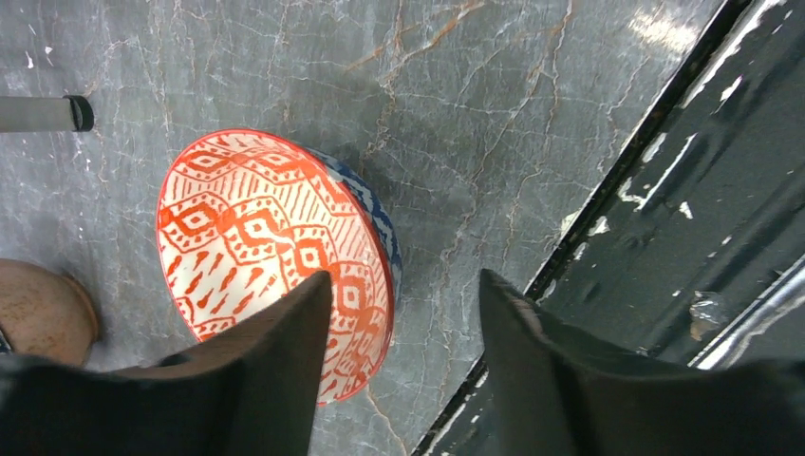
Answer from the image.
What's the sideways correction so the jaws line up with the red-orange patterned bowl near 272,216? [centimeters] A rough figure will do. left: 7 centimeters
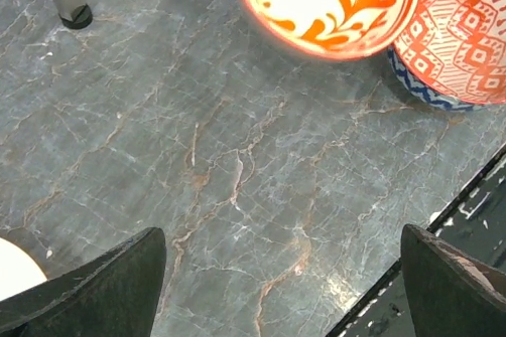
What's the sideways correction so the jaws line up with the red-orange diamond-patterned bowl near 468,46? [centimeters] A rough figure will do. right: 15 centimeters
